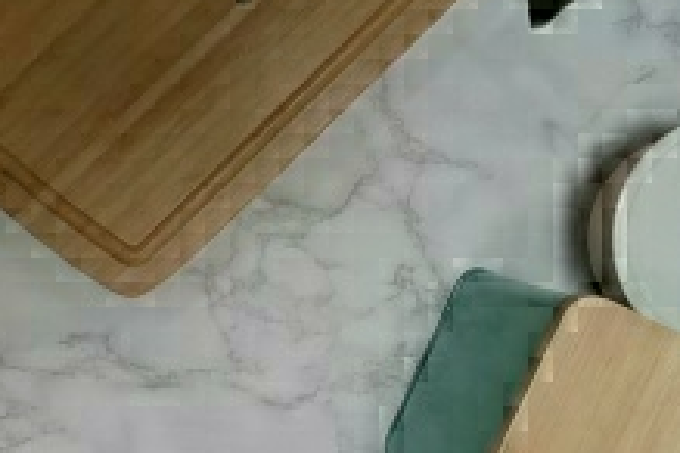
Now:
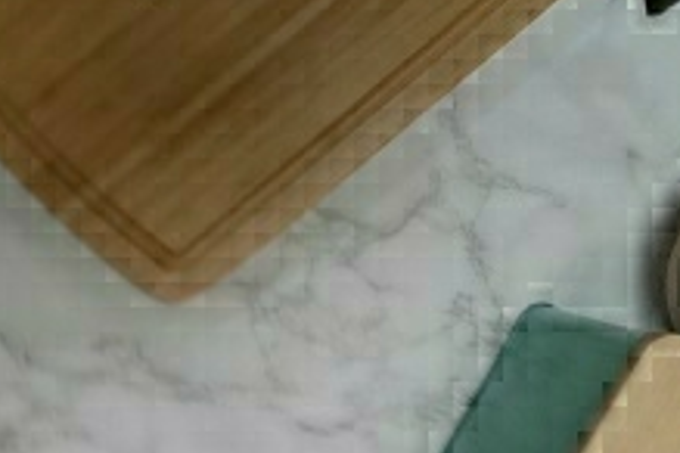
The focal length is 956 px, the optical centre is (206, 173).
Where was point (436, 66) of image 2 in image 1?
[367, 53]
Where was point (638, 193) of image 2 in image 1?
[557, 160]
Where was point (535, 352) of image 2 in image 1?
[473, 314]
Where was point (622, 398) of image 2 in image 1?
[551, 354]
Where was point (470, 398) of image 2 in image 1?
[418, 362]
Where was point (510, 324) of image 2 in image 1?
[449, 290]
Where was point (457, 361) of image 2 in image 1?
[404, 328]
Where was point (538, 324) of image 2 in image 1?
[474, 288]
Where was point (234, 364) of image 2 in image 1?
[196, 347]
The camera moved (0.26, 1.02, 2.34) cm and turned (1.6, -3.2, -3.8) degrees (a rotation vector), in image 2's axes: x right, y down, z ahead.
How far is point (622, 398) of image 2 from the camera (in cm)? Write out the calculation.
Same point in image 1: (551, 354)
Lens distortion: small
With the camera's turn undone = (551, 354) rotated by (-1.6, 3.2, 3.8) degrees = (601, 411)
Shift in x = 601 - 622 = -21 px
Pixels from centre = 601 - 206 = 395 px
Depth = (focal length * move right - pixels from centre * move ahead) / shift = (956 * 0.26 - 395 * 2.34) / (-21) = (248.56 - 924.3) / (-21) = -675.74 / (-21) = 32.2 cm
